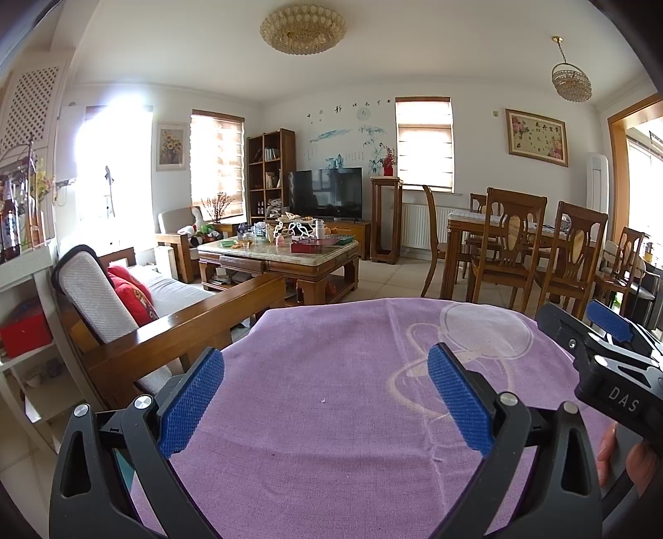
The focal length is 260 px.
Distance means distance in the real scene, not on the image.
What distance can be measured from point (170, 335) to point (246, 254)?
1423 millimetres

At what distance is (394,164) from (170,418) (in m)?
3.639

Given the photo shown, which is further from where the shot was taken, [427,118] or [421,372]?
[427,118]

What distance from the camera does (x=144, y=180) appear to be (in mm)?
2628

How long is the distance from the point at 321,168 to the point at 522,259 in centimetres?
335.5

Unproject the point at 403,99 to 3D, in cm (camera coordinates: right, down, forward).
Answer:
(115.0, -261.7, 297.2)

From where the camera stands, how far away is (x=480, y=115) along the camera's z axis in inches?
100.11

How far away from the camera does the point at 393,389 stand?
261 millimetres

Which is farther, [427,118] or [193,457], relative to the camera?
[427,118]

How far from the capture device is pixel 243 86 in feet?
10.498

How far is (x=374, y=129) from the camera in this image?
3.348 metres

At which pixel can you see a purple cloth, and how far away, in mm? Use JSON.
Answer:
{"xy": [340, 415], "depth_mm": 229}

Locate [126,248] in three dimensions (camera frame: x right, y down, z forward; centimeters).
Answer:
(-212.8, -30.4, 211.6)

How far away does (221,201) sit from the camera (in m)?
3.708

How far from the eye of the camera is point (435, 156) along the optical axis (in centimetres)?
311.1

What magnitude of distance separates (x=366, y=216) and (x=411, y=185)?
0.784 metres

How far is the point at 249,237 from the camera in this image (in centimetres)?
239.7

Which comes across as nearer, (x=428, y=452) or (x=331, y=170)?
(x=428, y=452)
